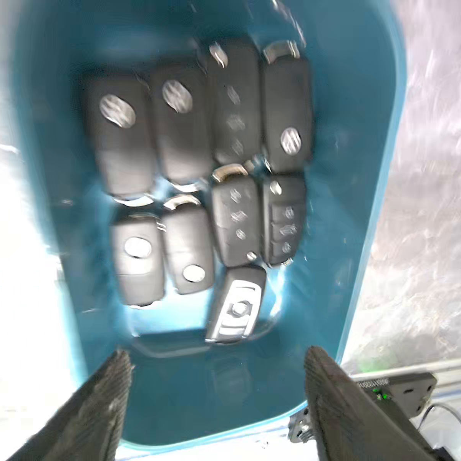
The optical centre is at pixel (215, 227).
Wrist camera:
Question: what's the x/y/z offset of the black flip key fob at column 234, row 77 from the fingertips in cm? camera axes: x right, y down, z forward
Answer: (1.0, -12.6, 5.0)

Question: Quick one: the car key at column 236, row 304 relative to the gripper fingertips, in cm, axes x right, y down, z forward?
Answer: (1.5, 1.0, 10.5)

